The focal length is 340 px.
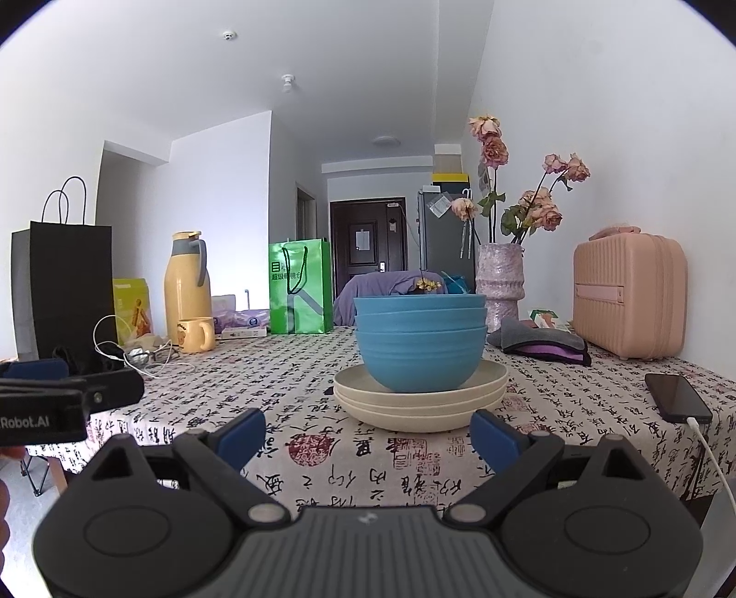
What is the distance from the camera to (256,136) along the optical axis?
113.49 inches

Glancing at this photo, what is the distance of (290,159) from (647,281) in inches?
150.03

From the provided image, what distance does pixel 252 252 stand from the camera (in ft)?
10.084

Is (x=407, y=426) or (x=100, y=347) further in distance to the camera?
(x=100, y=347)

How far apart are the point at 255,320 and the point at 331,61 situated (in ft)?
7.694

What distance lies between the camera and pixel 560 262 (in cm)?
115.7

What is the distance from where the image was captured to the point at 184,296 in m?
0.796

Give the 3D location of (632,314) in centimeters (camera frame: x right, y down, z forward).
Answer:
(44.8, -2.9, 45.6)

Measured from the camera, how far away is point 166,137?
9.572 feet

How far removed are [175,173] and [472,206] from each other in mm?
3561

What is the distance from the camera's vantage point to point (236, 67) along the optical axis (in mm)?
1973

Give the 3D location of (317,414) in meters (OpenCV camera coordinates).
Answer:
(-0.057, 0.091, 0.371)

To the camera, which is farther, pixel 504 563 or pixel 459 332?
pixel 459 332

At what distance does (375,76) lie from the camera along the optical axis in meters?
2.312

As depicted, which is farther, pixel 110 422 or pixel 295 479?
pixel 110 422

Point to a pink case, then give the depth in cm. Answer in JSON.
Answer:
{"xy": [630, 294], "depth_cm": 45.3}

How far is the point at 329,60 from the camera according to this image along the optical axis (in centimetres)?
204.6

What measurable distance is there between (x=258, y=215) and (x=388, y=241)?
2.449 m

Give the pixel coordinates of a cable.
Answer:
[708,447]
